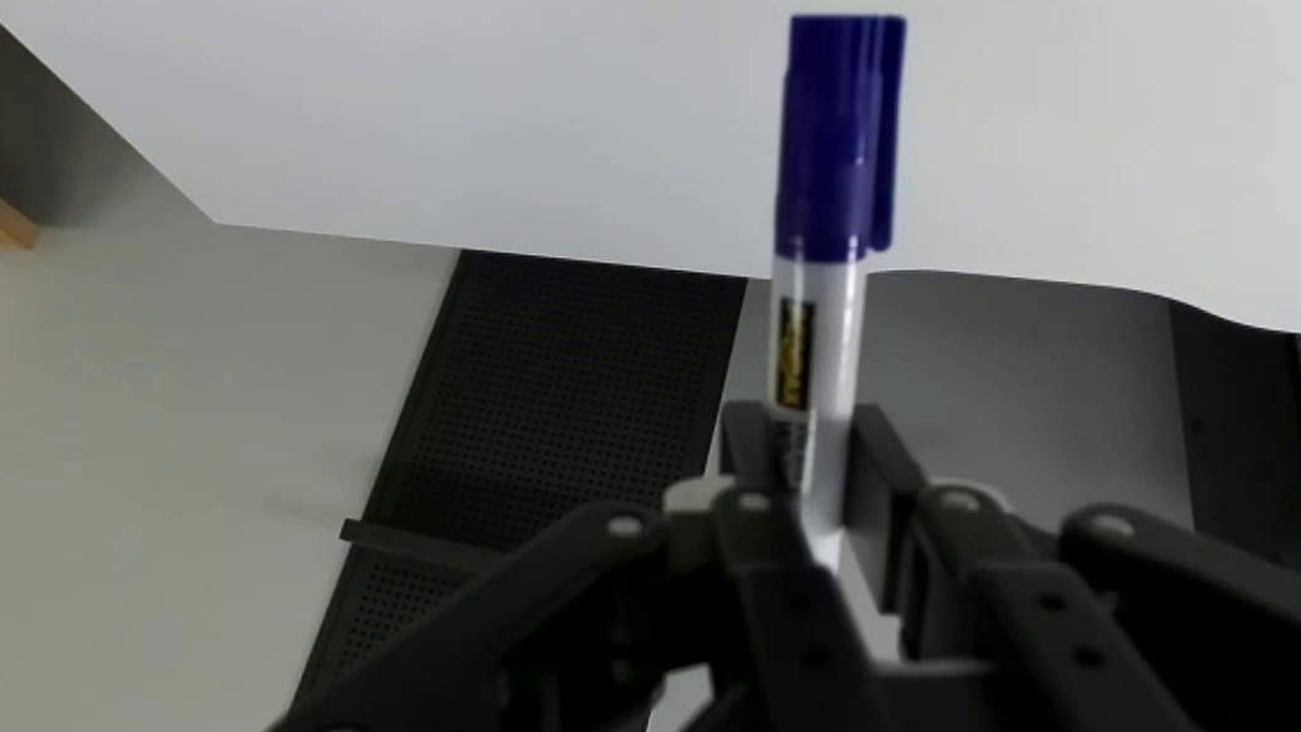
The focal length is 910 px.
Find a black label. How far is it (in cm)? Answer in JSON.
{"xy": [792, 394], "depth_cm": 15.5}
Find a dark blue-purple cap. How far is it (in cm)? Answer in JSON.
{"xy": [846, 50], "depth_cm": 13.6}
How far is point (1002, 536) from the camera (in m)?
0.120
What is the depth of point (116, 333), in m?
1.037
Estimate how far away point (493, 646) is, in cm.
9.7
